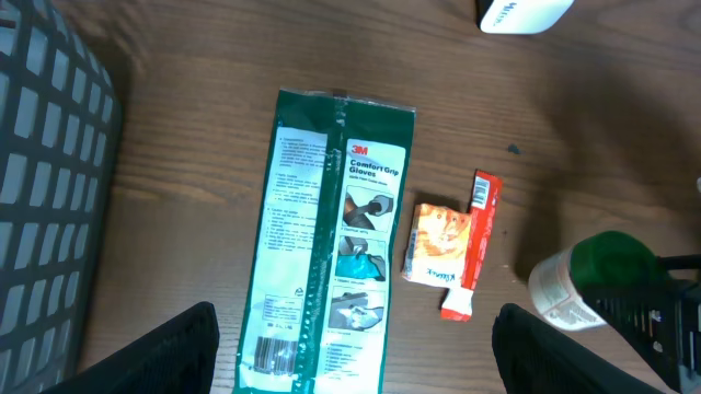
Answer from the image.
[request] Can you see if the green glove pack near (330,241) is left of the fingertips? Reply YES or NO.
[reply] YES.
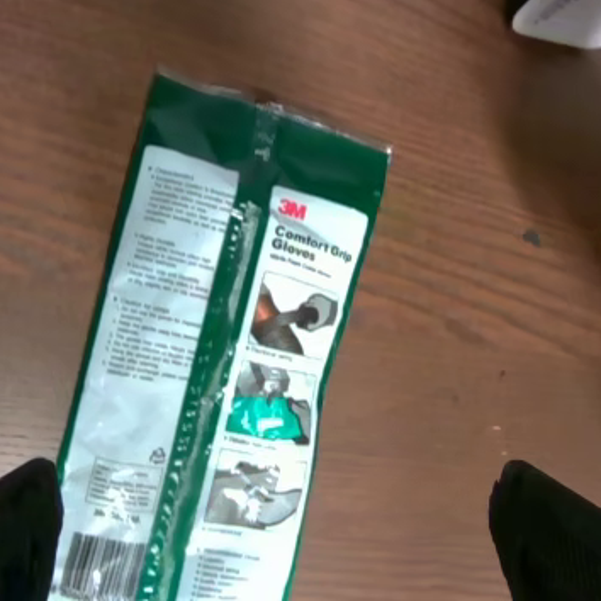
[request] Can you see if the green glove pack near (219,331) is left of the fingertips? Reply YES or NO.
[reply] YES.
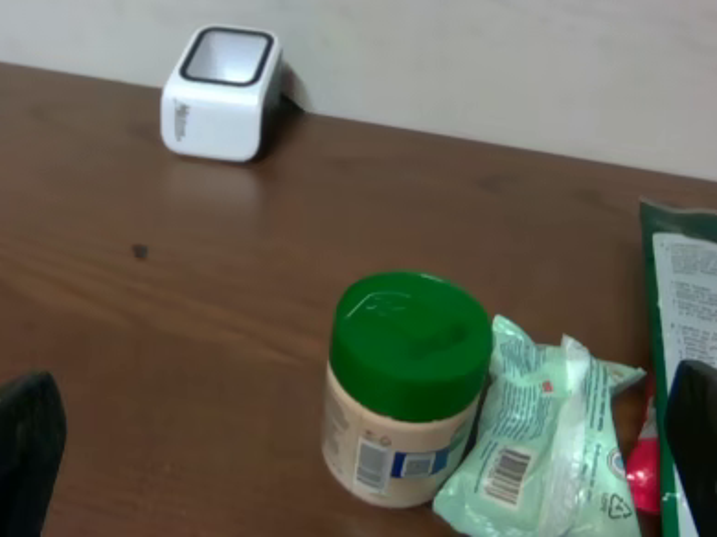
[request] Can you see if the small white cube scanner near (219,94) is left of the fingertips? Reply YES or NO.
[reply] YES.
